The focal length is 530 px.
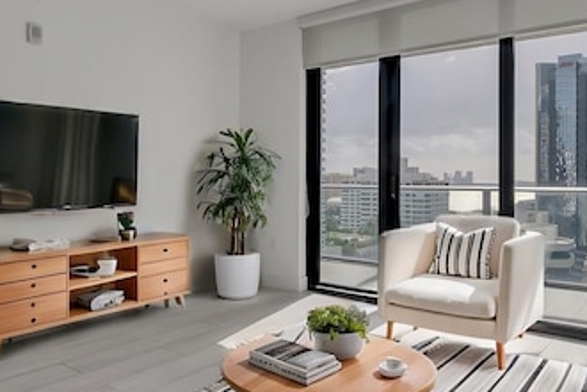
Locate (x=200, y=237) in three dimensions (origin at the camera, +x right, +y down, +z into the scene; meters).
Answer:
(-0.90, 0.39, 5.01)

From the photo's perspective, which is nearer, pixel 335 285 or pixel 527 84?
pixel 527 84

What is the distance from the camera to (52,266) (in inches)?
129

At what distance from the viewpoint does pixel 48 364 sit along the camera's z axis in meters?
3.03

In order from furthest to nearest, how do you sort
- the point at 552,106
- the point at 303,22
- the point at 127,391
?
1. the point at 303,22
2. the point at 552,106
3. the point at 127,391

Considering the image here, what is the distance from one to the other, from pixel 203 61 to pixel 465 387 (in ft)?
11.5

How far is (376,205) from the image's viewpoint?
4826mm

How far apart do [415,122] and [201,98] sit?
1.94 meters

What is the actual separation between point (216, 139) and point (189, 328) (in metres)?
1.98

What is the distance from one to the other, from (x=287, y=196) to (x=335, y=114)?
0.90m

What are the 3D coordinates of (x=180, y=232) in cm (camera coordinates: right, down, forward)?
(-104, 32, 478)

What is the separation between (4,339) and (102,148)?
1.54 meters

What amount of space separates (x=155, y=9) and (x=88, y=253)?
7.17ft

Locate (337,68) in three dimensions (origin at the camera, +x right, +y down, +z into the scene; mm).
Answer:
(388, -1197, 4975)

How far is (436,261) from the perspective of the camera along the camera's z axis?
3761 mm

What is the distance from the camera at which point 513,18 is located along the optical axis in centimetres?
388

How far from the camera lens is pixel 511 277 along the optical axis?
122 inches

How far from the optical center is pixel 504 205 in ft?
13.5

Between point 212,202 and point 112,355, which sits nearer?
point 112,355

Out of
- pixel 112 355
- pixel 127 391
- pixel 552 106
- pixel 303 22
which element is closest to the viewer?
pixel 127 391

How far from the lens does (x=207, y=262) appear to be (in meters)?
5.07

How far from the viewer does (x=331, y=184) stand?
515 cm

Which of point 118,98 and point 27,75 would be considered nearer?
point 27,75
